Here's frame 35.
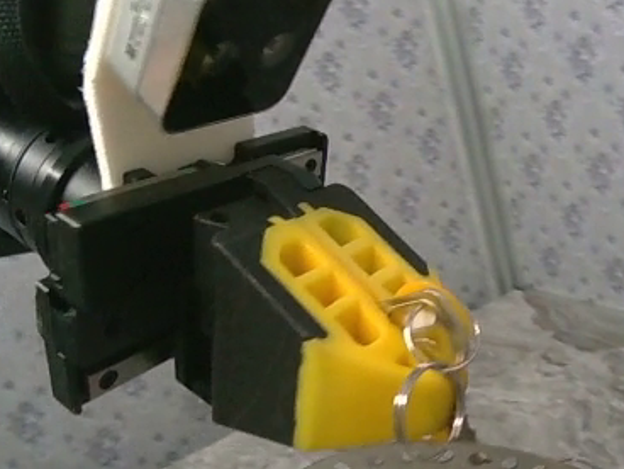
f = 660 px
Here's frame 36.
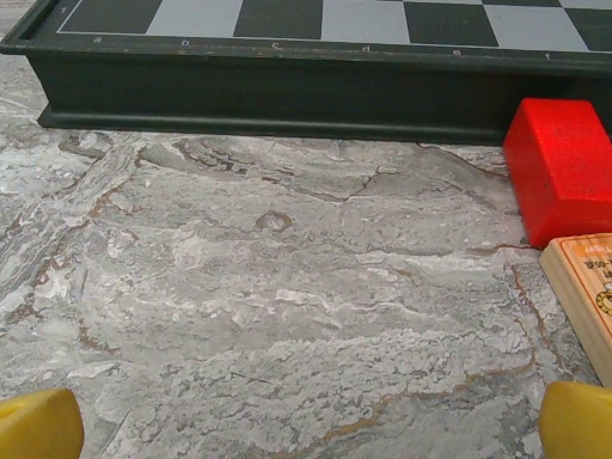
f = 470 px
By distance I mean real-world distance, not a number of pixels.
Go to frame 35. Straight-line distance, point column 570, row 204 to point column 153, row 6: 0.759 m.
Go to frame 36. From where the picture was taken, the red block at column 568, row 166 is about 0.176 m away.
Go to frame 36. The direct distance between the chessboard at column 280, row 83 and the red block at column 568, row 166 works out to 0.124 m.
